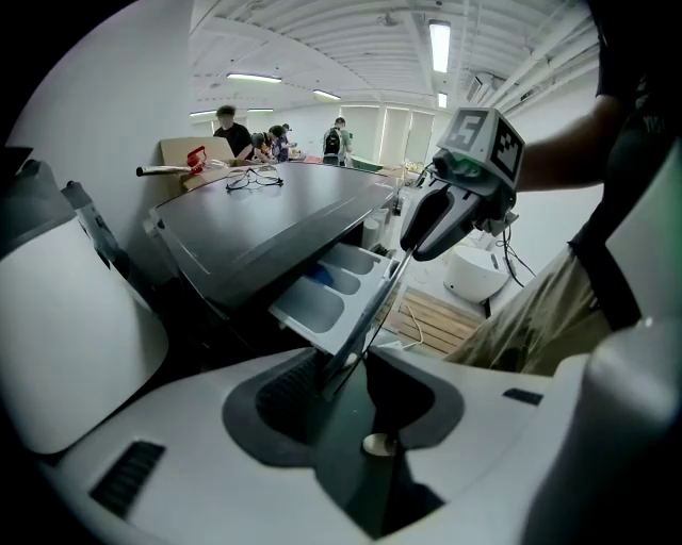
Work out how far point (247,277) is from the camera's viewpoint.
0.134 m

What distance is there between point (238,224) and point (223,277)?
0.111 m

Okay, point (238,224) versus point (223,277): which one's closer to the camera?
point (223,277)

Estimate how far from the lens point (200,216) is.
0.224 m

